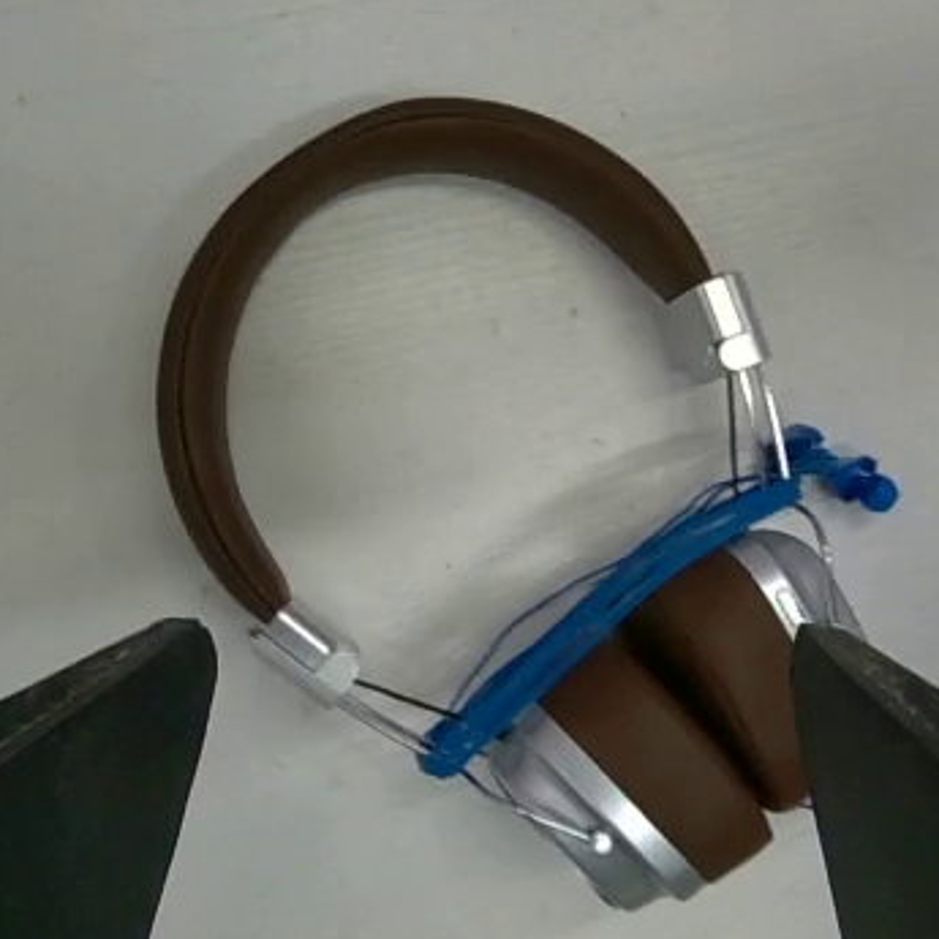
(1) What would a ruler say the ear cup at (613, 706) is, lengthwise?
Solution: roughly 6.5 centimetres
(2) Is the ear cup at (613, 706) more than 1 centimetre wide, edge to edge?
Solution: yes
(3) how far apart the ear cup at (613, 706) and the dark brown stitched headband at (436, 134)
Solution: roughly 15.1 centimetres
